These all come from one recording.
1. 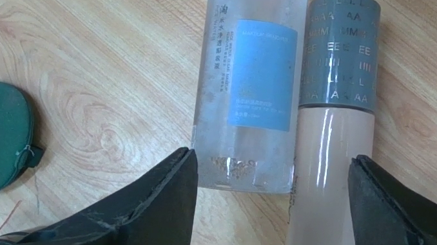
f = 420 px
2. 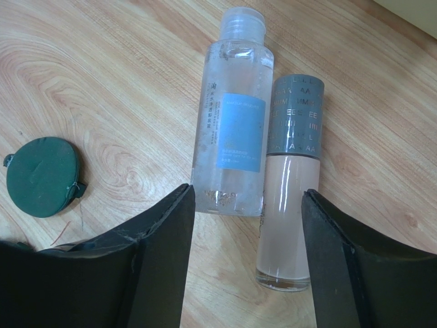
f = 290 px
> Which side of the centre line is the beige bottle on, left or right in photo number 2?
right
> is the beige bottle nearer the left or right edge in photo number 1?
right
